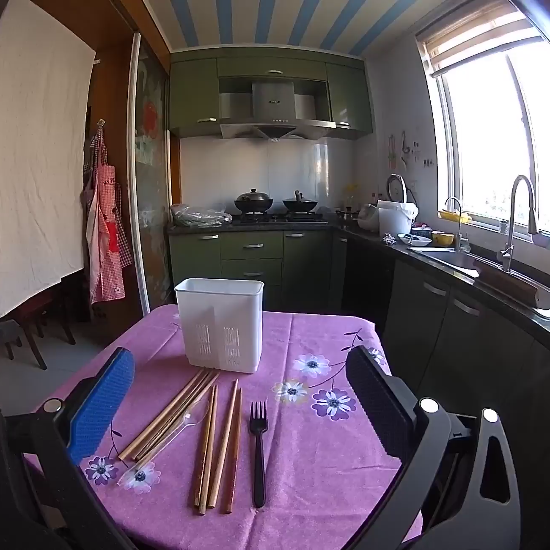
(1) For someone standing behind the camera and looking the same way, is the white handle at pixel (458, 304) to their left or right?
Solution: right
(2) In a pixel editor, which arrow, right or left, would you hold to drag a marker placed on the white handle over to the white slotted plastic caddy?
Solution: left
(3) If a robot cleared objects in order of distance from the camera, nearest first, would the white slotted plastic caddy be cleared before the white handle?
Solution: yes
